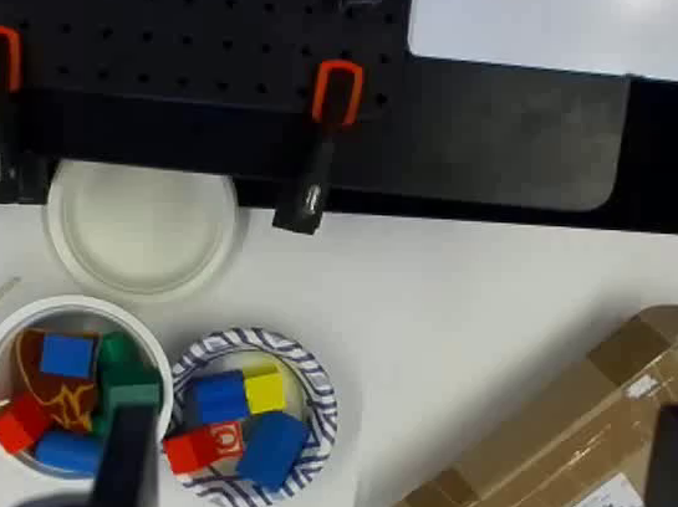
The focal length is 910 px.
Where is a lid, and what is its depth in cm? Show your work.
Location: (142, 224)
Opposite edges: (46, 224), (232, 245)
Apparent size = sqrt((232 - 46)**2 + (245 - 224)**2) = 187 px
True size ~ 14.4 cm
Depth = focal length * true size / apparent size = 910 * 14.4 / 187 = 70.1 cm
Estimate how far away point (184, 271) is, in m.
0.723
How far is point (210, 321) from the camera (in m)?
0.761
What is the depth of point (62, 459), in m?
0.680
